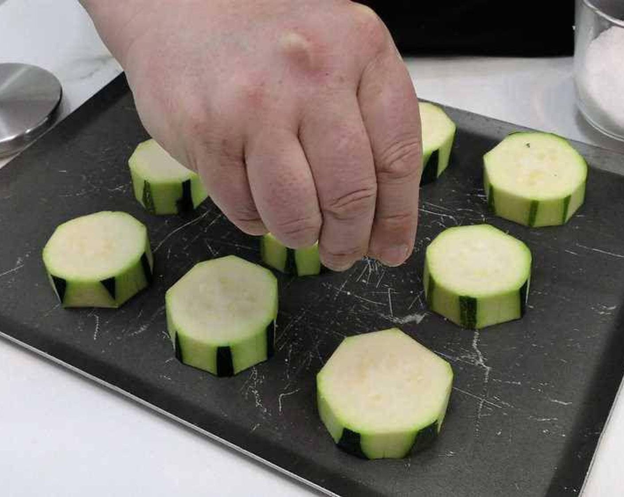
Question: Estimate how far the round zucchini piece at <384, 394> lies from the spot at <501, 304> in the physical scene.
A) 2.8 in
B) 1.6 in
Answer: A)

Question: From the spot at <177, 371>, how far is the spot at <39, 218>?
A) 4.7 in
B) 2.8 in
C) 1.7 in
Answer: A)

Question: Let me know the depth of the round zucchini piece at <384, 394>.
A) 71.5 in
B) 21.1 in
C) 38.9 in
D) 131.6 in
Answer: B)

Question: Depth of the spot at <251, 36> from the viewer?
A) 9.3 in
B) 19.0 in
C) 2.2 in
D) 4.6 in
Answer: B)

Question: Find the depth of the spot at <501, 304>.
A) 38.4 in
B) 65.4 in
C) 22.6 in
Answer: C)

Question: In this picture, how far from the camera is the spot at <177, 371>?
A) 48.7 in
B) 232.0 in
C) 106.3 in
D) 22.3 in
Answer: D)

Question: How far into the scene is the spot at <39, 218>, counting from the camera?
A) 38.2 in
B) 16.7 in
C) 25.2 in
D) 57.9 in
Answer: C)

